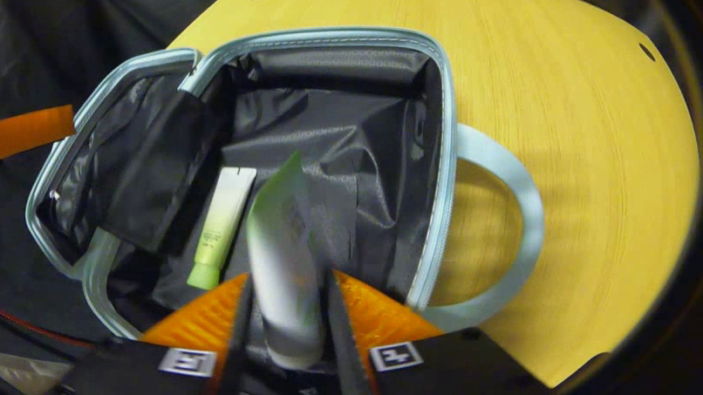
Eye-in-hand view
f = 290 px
> Say whether the white tube at pixel (284, 257) is located less than 19 cm from the camera that shot this.
Yes
> Quick one: depth of pixel (417, 336)?
9.2 cm
> Estimate the extra distance from the camera to pixel (173, 73) compared with the suitcase at pixel (443, 126).
11.4 cm
